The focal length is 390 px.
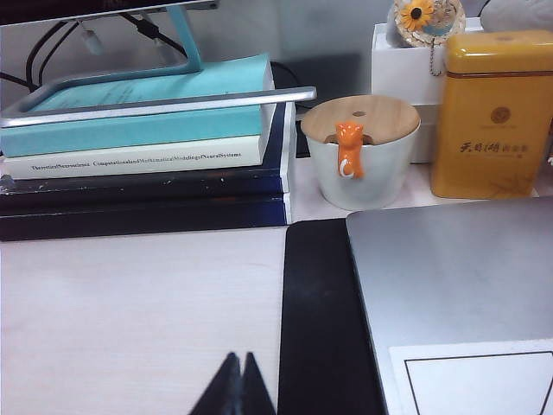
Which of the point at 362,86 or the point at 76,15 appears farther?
the point at 362,86

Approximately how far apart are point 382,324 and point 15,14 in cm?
42.1

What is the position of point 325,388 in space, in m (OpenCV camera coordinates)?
(0.025, 0.104, 0.225)

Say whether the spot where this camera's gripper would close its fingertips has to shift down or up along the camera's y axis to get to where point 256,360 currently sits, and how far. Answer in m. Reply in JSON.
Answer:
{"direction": "down", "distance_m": 0.060}

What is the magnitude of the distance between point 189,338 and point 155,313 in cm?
3.9

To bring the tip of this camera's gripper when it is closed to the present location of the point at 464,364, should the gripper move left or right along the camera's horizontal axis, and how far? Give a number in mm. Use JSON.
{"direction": "right", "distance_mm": 106}

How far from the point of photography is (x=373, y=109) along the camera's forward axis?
0.362 meters

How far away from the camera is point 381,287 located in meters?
0.261

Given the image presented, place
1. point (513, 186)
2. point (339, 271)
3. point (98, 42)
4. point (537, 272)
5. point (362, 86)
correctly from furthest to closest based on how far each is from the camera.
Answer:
point (362, 86) > point (98, 42) > point (513, 186) > point (339, 271) > point (537, 272)

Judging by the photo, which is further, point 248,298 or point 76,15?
point 76,15

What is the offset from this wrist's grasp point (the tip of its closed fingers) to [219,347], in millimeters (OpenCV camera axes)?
(-32, 56, 165)

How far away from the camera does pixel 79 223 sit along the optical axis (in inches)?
14.82

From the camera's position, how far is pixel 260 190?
357 millimetres

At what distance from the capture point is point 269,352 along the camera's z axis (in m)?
0.254

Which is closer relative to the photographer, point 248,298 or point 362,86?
point 248,298

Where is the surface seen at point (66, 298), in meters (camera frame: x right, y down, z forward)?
(-0.171, 0.074, 0.315)

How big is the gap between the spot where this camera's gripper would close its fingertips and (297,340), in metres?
0.168

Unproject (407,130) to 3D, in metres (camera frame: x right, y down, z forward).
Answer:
(0.105, -0.063, 0.327)

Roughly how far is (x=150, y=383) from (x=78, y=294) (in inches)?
4.62

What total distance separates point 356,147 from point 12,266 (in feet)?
1.057

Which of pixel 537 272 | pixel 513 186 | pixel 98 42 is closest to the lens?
pixel 537 272

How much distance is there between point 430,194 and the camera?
0.380 meters

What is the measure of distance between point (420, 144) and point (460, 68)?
4.26 inches

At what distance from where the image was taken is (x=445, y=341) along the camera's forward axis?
22.3 cm

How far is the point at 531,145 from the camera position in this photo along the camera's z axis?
12.91 inches

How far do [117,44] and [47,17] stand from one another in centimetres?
13.6

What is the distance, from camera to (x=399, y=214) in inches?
12.64
